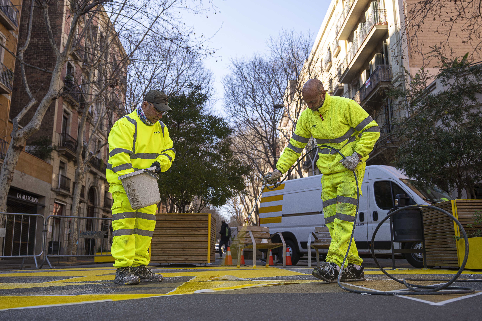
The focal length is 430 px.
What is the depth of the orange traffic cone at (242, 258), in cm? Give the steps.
Edges: (241, 249), (244, 265)
Physical span ≈ 42.5 cm
Apparent span = √((244 - 241)² + (265 - 249)²) = 16 px
Distance from the camera = focal length · physical span / apparent span = 430 · 42.5 / 16 = 1142.2 cm
